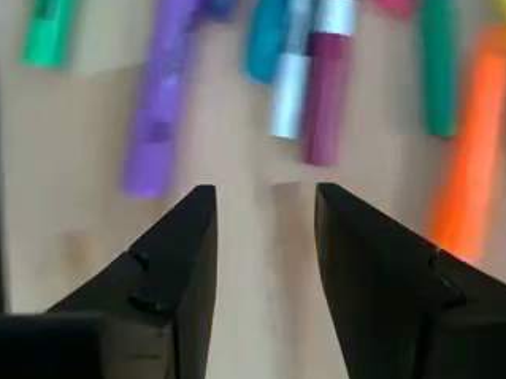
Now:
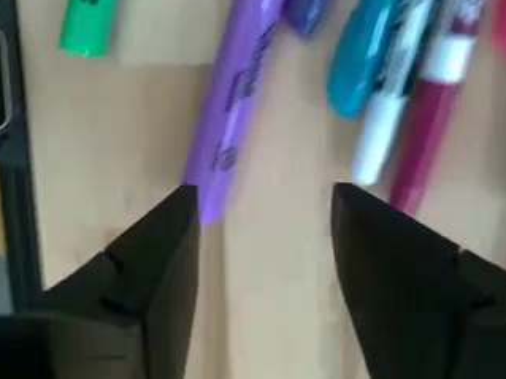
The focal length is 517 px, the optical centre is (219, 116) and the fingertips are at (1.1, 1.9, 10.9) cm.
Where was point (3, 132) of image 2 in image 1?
out of view
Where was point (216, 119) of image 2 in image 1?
[152, 97]
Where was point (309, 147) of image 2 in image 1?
[234, 114]
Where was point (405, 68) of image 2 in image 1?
[302, 30]
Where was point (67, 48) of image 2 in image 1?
[26, 58]
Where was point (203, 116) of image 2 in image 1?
[144, 101]
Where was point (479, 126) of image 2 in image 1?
[372, 74]
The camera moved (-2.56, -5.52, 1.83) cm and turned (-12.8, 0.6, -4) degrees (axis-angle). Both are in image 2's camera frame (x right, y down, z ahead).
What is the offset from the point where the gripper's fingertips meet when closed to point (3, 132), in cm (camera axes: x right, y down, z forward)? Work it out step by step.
Match in image 1: out of view, so can't triangulate
Estimated depth ≈ 22.0 cm
Right of the camera = (x − centre x) × depth ÷ focal length = (3 − 219) × 22.0 ÷ 517 = -9.2 cm
Down from the camera = (y − centre y) × depth ÷ focal length = (132 − 116) × 22.0 ÷ 517 = 0.7 cm
Offset = (right, down, depth) − fingertips = (-9.2, 0.7, 22.0) − (1.1, 1.9, 10.9) = (-10.3, -1.2, 11.1) cm
Between the fingers? no
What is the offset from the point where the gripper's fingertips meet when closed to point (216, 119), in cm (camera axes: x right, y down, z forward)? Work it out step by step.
Match in image 1: (152, 97)
Lens distortion: small
Without the rotation = (152, 97) rotated by (12.8, -0.6, 4) degrees = (150, -27)
Parallax in y = -27 − 119 = -146 px
Pixels from centre = -27 − 116 = -143 px
Depth = (focal length × move down − pixels from centre × move ahead) ÷ parallax = (517 × (-5.52) − (-143) × 1.83) ÷ (-146) = (-2853.84 − (-261.69)) ÷ (-146) = -2592.15 ÷ (-146) = 17.8 cm
Right of the camera = (x − centre x) × depth ÷ focal length = (216 − 219) × 17.8 ÷ 517 = -0.1 cm
Down from the camera = (y − centre y) × depth ÷ focal length = (119 − 116) × 17.8 ÷ 517 = 0.1 cm
Offset = (right, down, depth) − fingertips = (-0.1, 0.1, 17.8) − (1.1, 1.9, 10.9) = (-1.2, -1.8, 6.9) cm
Between the fingers? no
